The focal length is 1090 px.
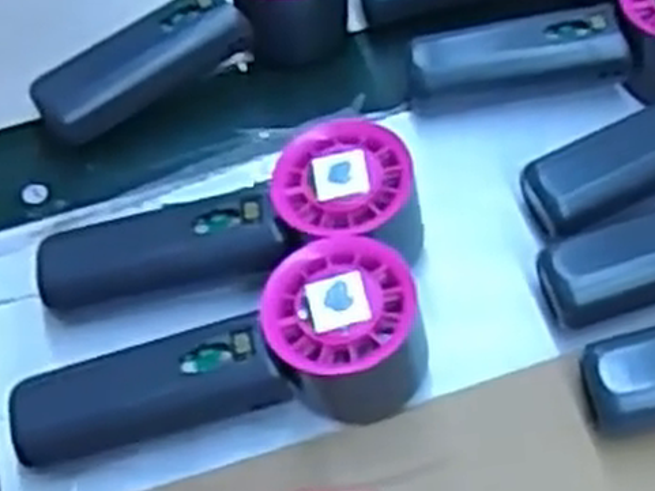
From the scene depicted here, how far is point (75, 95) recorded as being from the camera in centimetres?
49.9

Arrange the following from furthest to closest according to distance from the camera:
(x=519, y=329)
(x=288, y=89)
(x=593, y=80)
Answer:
(x=288, y=89)
(x=593, y=80)
(x=519, y=329)

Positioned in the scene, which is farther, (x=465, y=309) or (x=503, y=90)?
(x=503, y=90)

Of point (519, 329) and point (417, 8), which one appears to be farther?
point (417, 8)

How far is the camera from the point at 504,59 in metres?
0.490

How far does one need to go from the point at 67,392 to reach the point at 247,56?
0.198 m

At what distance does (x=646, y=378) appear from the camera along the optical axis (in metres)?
0.393

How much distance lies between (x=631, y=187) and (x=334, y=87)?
17.4cm

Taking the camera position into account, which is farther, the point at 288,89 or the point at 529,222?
the point at 288,89

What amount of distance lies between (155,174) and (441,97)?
0.139 meters

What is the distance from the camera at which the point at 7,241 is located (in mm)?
490

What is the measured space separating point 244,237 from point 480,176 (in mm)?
119

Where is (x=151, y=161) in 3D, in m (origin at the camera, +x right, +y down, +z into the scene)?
(-0.082, -0.040, 0.517)

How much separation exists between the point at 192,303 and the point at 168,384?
0.055 meters

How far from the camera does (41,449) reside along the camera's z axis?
0.412 meters

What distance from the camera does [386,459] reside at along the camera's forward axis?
1.359ft

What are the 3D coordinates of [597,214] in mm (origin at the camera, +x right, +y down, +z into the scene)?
(114, -13, 452)

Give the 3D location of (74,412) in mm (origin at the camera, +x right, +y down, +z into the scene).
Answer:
(-93, 62, 411)

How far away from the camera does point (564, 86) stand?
1.644 feet

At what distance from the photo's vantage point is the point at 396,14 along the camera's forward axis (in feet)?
1.775

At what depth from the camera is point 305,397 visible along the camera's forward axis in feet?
1.392

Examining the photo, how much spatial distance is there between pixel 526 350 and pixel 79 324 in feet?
0.602

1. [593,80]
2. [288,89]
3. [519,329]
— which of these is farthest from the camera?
[288,89]
